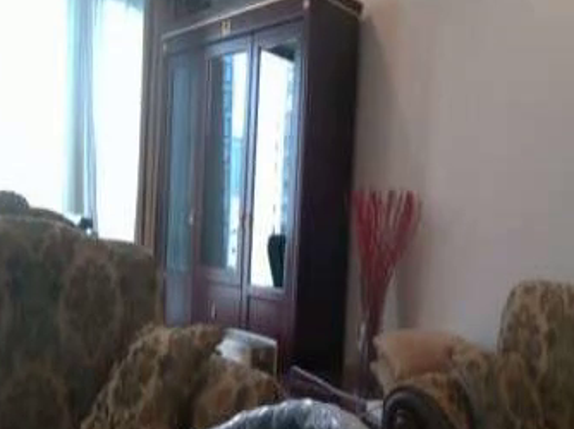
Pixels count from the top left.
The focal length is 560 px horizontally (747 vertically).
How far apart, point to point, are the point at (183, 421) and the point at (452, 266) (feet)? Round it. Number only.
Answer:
5
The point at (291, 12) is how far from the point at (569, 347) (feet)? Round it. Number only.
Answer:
7
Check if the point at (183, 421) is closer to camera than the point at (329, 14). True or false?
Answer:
True
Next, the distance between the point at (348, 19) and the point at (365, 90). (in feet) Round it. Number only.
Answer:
1
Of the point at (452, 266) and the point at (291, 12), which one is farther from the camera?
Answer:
point at (291, 12)
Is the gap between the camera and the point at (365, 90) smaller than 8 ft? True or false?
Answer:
False
